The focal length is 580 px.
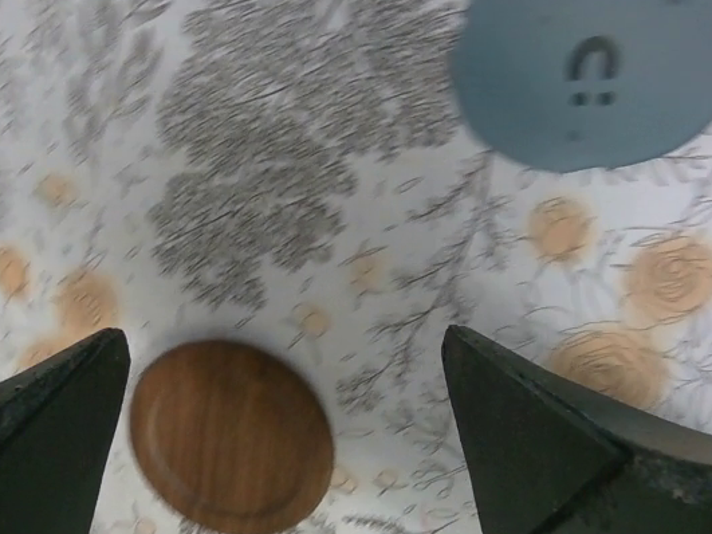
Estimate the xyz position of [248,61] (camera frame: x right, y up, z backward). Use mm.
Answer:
(-38, 73, -203)

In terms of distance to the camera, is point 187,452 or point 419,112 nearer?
point 419,112

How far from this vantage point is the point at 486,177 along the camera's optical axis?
20.2cm

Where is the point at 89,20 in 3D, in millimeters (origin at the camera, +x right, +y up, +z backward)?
(-100, 92, -207)

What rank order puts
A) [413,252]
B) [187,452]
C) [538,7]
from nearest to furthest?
[538,7] < [413,252] < [187,452]

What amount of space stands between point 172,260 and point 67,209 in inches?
1.95

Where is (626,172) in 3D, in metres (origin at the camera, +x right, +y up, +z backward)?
(0.086, 0.030, -0.197)

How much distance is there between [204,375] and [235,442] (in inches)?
1.23

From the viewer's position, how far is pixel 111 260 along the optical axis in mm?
229

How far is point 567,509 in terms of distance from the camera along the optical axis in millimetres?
89

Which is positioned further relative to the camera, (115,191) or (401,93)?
(115,191)

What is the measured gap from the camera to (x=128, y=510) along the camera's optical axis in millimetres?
258

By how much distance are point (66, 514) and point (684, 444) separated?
4.09 inches

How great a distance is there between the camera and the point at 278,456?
0.766 ft

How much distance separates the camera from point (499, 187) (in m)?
0.203

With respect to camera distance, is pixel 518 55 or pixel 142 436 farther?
pixel 142 436

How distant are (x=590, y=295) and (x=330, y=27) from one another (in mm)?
127

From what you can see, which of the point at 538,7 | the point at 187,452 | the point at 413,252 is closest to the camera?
the point at 538,7

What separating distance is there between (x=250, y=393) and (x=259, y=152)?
0.095 m

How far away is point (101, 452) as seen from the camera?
0.125 m

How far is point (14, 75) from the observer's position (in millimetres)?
215

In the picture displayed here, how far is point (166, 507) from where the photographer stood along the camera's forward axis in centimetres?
25.4
